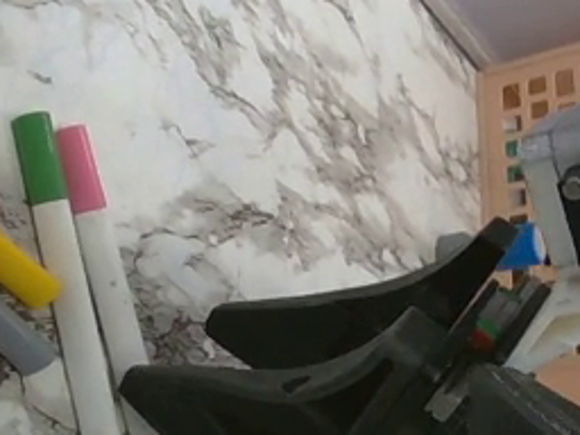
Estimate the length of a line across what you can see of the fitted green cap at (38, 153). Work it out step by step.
True size ≈ 2.9 cm
Opposite edges: (30, 115), (48, 201)
Size in pixels = √((48 − 30)² + (201 − 115)²) = 88 px
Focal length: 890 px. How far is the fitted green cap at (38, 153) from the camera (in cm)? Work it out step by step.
Distance from the camera = focal length × true size / size in pixels = 890 × 2.9 / 88 = 29.3 cm
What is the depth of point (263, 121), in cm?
42.9
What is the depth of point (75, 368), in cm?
29.6
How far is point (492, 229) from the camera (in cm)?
28.7
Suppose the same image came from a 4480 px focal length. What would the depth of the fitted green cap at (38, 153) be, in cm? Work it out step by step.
Distance from the camera = focal length × true size / size in pixels = 4480 × 2.9 / 88 = 147.6 cm
